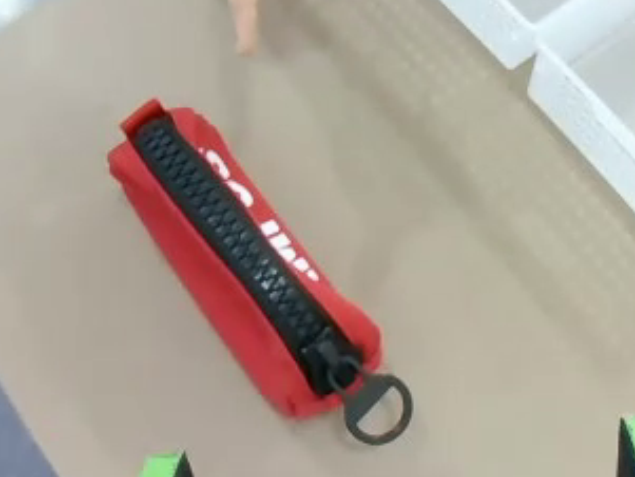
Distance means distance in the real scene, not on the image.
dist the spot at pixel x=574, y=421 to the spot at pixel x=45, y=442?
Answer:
35.1 cm
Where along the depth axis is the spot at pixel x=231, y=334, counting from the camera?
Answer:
46.5 cm
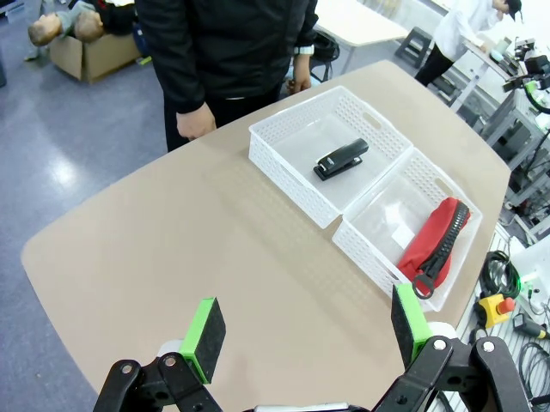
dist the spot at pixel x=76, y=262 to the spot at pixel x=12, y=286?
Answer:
119.5 cm
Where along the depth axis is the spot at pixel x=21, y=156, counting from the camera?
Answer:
141.7 cm
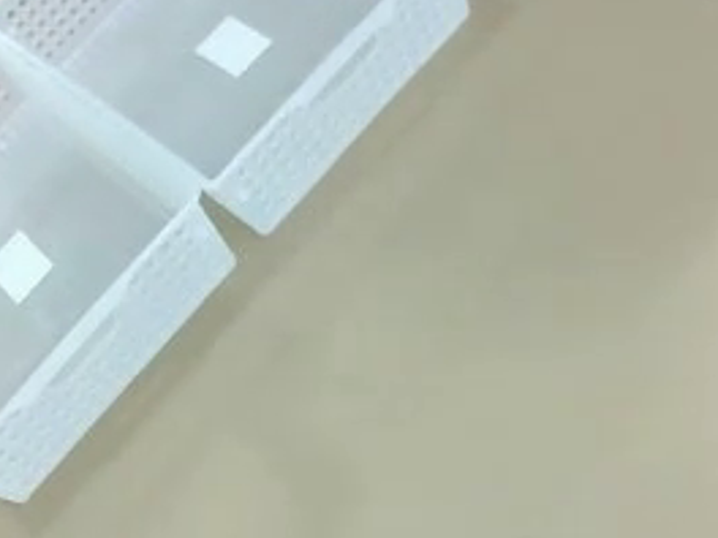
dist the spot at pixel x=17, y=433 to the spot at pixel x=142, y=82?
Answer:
27.9 cm
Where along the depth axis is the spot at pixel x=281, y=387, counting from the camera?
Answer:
52.5 cm
